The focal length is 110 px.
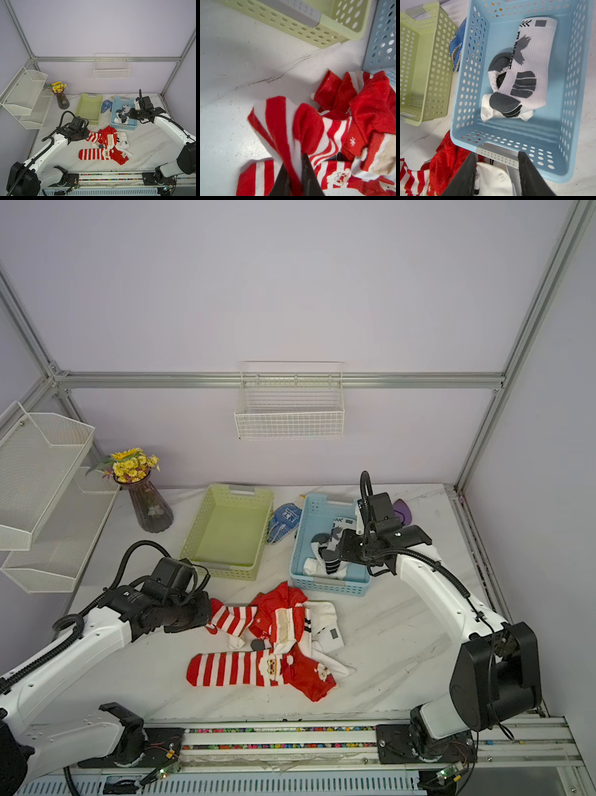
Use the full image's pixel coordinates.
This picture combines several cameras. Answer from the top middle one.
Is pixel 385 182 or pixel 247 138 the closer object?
pixel 247 138

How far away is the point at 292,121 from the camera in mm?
83

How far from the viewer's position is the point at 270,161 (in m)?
0.19

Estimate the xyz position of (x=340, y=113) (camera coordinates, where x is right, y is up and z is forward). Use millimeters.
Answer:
(65, -23, 170)

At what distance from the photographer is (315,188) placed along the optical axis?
6.1cm

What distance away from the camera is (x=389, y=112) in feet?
0.53

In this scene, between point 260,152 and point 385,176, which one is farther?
point 385,176

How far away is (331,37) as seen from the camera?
15.8 cm

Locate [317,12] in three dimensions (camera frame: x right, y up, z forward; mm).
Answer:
(20, 85, 115)

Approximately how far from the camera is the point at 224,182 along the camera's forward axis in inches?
6.90

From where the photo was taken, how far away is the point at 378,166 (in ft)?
0.62

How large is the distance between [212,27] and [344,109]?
0.24 m

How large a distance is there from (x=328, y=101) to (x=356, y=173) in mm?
137

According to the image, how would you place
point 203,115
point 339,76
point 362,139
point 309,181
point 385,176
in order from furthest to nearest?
1. point 385,176
2. point 339,76
3. point 362,139
4. point 203,115
5. point 309,181

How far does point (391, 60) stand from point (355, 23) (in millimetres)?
100

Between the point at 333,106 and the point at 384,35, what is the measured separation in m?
0.17

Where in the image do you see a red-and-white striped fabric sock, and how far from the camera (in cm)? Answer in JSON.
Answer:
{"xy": [279, 118], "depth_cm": 8.3}

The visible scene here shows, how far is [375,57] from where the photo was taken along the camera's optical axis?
0.736 ft
